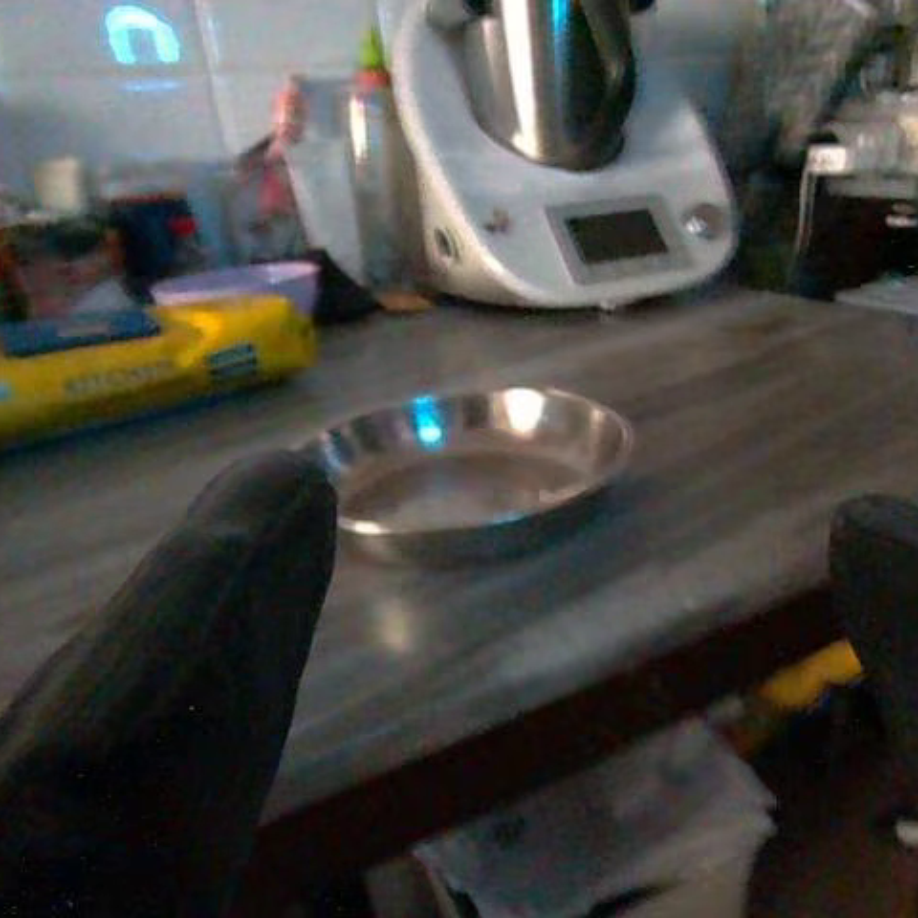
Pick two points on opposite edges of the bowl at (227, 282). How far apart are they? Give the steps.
Actual span ≈ 13.3 cm
Endpoints: (173, 278), (316, 289)
Apparent span = √((316 - 173)² + (289 - 278)²) = 143 px
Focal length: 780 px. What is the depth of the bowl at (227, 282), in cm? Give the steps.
Distance from the camera = focal length · actual span / apparent span = 780 · 13.3 / 143 = 72.5 cm
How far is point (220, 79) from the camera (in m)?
0.772
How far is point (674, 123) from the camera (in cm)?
77.0
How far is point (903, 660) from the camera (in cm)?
8.4
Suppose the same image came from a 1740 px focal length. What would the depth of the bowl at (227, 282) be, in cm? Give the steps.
Distance from the camera = focal length · actual span / apparent span = 1740 · 13.3 / 143 = 161.8 cm
